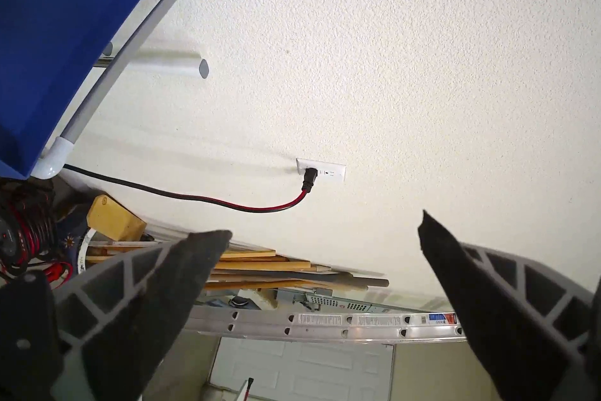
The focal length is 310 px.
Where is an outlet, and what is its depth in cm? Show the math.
Position in the image: (321, 171)
Edge pixels: (296, 165), (345, 174)
Apparent span = √((345 − 296)² + (174 − 165)²) = 50 px
Real span ≈ 11.6 cm
Depth = focal length × real span ÷ apparent span = 310 × 11.6 ÷ 50 = 71.9 cm
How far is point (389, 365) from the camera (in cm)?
337.8
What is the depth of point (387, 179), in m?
0.71
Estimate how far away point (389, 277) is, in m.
1.40
